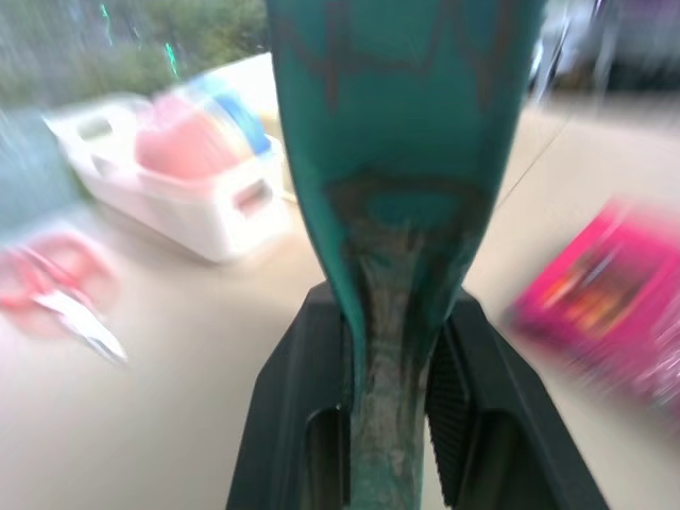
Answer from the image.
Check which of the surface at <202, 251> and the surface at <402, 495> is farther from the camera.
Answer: The surface at <202, 251>
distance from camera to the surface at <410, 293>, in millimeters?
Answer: 64 mm
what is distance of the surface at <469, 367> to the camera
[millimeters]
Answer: 63 mm
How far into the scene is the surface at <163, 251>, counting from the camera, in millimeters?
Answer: 332 mm
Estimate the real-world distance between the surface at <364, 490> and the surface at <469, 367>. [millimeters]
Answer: 36 mm
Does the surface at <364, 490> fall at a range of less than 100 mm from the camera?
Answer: Yes
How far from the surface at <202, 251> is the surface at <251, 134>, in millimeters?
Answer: 97 mm
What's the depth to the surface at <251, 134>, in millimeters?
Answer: 319 mm
